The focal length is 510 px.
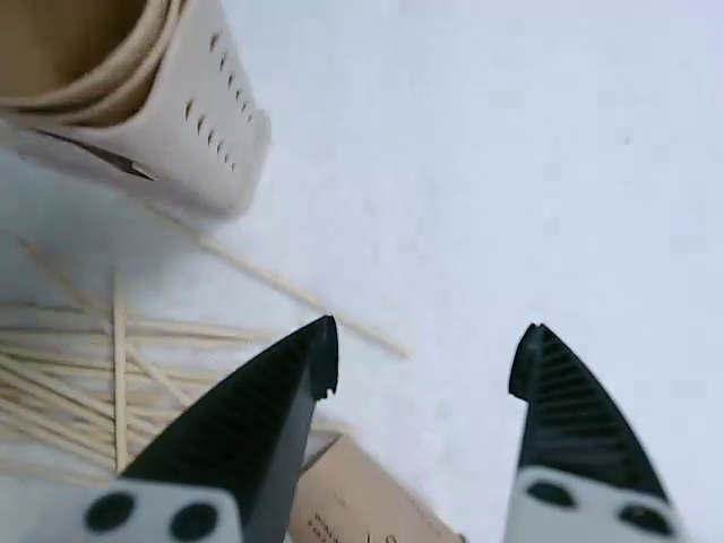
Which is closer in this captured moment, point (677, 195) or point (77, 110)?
point (77, 110)

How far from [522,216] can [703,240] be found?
118 mm

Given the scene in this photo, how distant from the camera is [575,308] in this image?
0.322 m

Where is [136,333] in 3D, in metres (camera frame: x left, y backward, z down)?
(0.140, -0.304, 0.036)

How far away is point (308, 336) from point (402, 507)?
0.171 metres

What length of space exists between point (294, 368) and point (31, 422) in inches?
10.38

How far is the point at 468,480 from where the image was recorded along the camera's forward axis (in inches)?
12.12

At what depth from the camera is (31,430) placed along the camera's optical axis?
29.5 cm

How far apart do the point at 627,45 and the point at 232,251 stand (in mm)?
292

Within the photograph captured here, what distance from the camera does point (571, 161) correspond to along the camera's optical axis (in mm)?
332

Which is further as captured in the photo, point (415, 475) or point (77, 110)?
point (415, 475)

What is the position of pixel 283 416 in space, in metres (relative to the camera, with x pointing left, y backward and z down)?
(0.017, -0.098, 0.028)

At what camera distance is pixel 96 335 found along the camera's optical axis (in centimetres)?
30.3

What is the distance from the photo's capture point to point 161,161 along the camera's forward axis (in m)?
0.189

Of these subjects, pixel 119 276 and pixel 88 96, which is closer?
pixel 88 96

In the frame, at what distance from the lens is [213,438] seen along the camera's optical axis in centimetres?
9.1

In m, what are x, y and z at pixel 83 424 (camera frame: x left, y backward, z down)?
(0.168, -0.297, 0.089)

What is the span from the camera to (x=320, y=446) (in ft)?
0.997

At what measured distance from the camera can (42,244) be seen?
30.6 centimetres

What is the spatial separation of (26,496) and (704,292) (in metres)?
0.427

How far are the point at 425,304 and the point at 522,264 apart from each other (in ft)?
0.219
